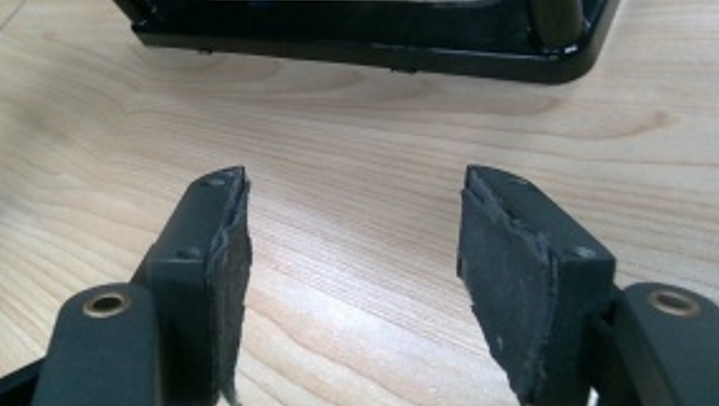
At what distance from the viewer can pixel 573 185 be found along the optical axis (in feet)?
0.590

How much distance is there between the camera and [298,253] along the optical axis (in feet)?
0.682

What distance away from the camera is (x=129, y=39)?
0.347 meters

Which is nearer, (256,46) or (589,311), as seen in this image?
(589,311)

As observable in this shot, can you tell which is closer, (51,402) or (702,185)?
(51,402)

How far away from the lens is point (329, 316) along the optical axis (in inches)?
7.47

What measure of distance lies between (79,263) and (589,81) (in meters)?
0.233

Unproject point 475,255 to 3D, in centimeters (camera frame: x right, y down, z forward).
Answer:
(2.0, 0.9, 9.9)

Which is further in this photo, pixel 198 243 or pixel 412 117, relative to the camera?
pixel 412 117

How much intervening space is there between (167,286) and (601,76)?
0.176 meters

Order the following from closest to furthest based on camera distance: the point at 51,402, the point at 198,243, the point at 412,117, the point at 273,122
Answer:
the point at 51,402, the point at 198,243, the point at 412,117, the point at 273,122

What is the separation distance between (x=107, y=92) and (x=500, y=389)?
28.3 centimetres

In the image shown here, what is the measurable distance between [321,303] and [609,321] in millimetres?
127

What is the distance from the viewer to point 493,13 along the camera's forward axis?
21.4 centimetres

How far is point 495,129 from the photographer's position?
0.202 m

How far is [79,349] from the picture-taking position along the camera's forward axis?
2.29 inches

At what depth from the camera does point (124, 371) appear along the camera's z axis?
0.056m

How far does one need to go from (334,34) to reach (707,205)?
158 millimetres

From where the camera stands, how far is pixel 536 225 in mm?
80

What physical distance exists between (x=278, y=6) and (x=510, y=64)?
0.131 meters

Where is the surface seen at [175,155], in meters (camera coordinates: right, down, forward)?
(-0.092, -0.024, 0.267)

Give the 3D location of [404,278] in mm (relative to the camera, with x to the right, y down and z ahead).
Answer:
(15, 25, 186)

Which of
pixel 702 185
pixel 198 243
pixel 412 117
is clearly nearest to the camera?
pixel 198 243
